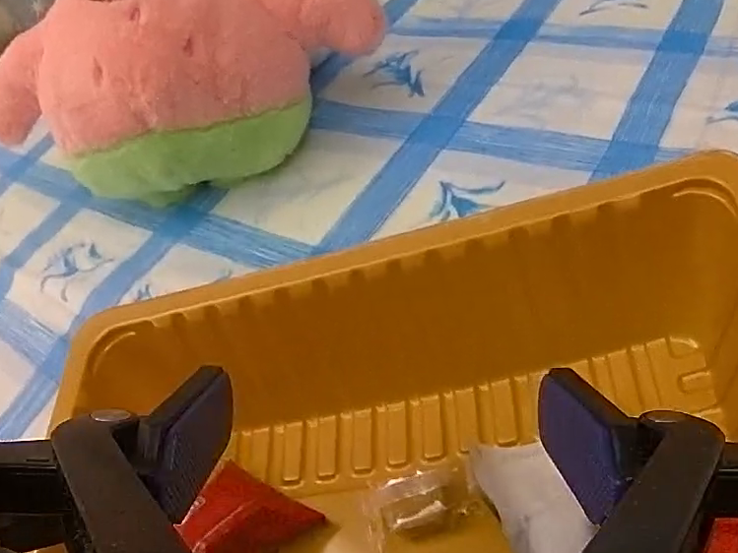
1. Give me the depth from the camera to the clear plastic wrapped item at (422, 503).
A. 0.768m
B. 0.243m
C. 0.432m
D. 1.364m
B.
